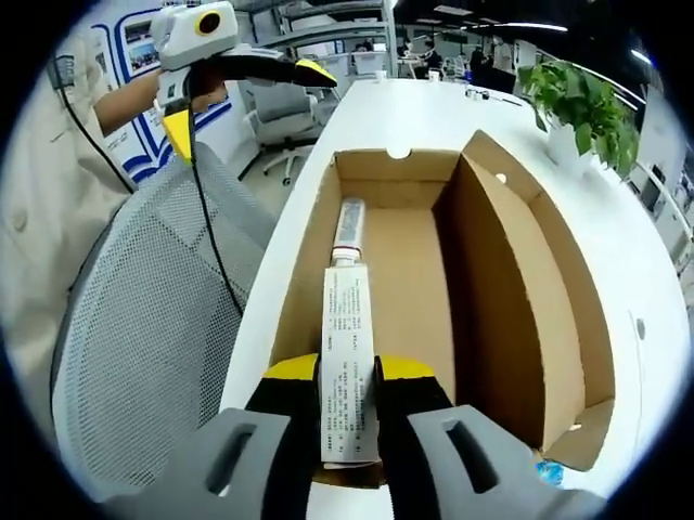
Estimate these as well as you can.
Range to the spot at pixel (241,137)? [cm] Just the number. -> 183.6
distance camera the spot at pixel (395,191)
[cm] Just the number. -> 27.9
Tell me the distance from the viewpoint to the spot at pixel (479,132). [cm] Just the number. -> 20.4
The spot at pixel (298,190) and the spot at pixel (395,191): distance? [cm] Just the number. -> 16.7
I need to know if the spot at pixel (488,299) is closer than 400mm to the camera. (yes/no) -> Yes.
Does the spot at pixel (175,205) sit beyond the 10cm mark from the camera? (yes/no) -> Yes.
